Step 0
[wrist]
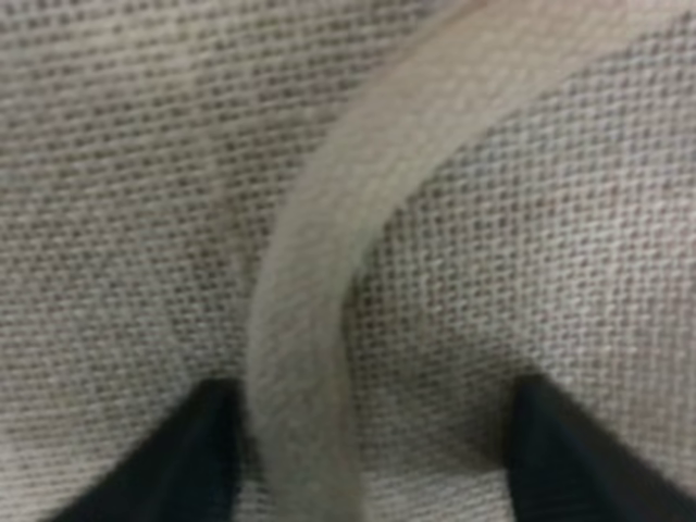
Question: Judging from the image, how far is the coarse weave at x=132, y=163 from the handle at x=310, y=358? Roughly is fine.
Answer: 0.04 m

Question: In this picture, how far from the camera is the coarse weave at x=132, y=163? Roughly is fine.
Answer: 0.10 m

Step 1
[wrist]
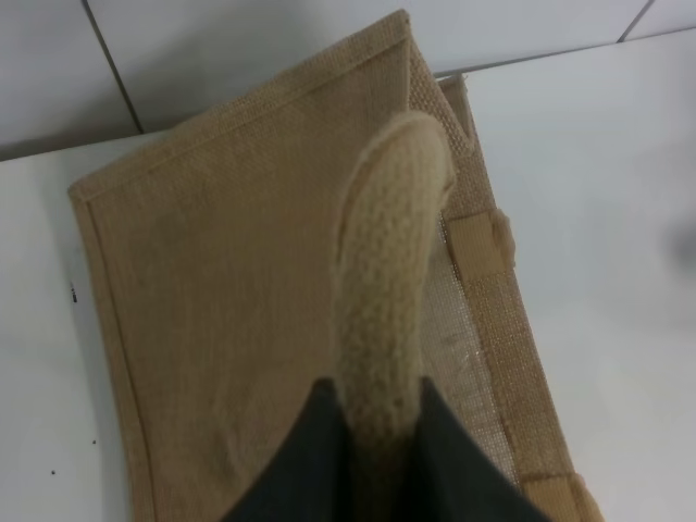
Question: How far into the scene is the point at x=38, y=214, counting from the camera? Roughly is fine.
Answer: 0.43 m

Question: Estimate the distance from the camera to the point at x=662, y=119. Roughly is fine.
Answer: 0.48 m

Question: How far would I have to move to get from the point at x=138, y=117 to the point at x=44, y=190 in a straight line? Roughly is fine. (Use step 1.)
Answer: 0.08 m

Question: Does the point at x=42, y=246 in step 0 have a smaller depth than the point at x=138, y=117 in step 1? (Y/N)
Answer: Y

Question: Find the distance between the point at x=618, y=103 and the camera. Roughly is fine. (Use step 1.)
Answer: 0.48 m

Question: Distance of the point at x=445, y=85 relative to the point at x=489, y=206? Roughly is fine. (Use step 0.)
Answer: 0.02 m

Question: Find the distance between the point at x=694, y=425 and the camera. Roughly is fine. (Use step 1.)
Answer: 0.43 m

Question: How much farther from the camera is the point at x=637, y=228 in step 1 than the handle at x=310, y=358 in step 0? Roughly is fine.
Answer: 0.35 m

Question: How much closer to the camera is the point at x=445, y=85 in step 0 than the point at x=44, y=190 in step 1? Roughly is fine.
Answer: 0.34 m

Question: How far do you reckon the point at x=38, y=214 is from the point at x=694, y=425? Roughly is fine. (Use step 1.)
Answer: 0.44 m

